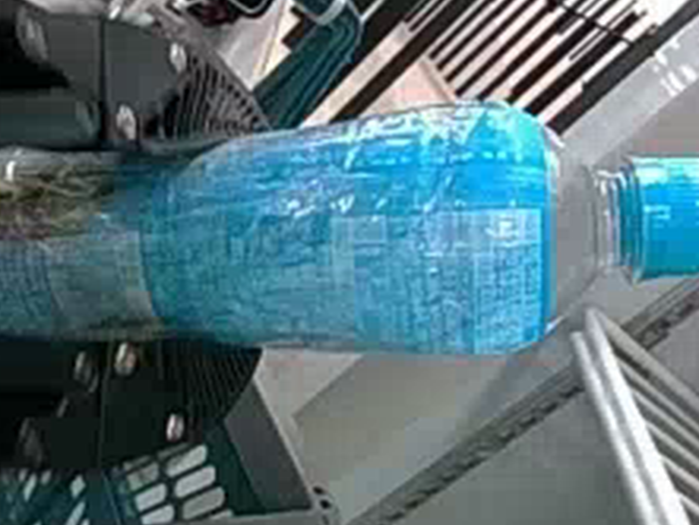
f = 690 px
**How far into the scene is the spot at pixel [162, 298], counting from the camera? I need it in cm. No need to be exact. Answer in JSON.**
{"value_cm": 16}

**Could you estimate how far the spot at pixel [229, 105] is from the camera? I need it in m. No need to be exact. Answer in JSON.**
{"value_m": 0.18}

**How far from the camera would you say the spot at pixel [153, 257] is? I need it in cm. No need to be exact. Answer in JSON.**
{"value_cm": 16}

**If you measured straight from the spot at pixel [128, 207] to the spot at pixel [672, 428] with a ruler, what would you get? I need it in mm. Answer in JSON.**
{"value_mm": 237}

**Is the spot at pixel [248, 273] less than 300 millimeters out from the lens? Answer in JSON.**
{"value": true}

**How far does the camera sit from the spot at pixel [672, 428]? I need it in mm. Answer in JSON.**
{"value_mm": 279}

